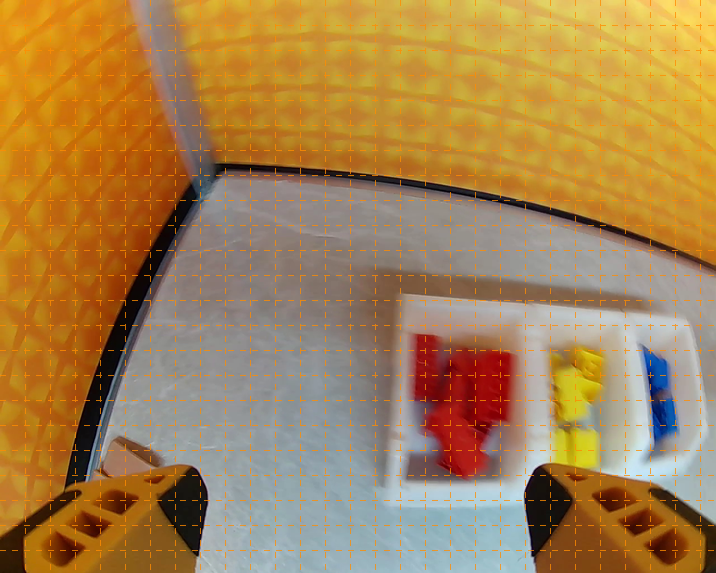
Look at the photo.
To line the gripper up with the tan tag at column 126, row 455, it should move 23.1 cm left and 20.4 cm down.
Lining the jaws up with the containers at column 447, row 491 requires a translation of 8.5 cm right and 18.3 cm down.
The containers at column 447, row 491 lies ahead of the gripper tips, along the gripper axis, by 10.8 cm.
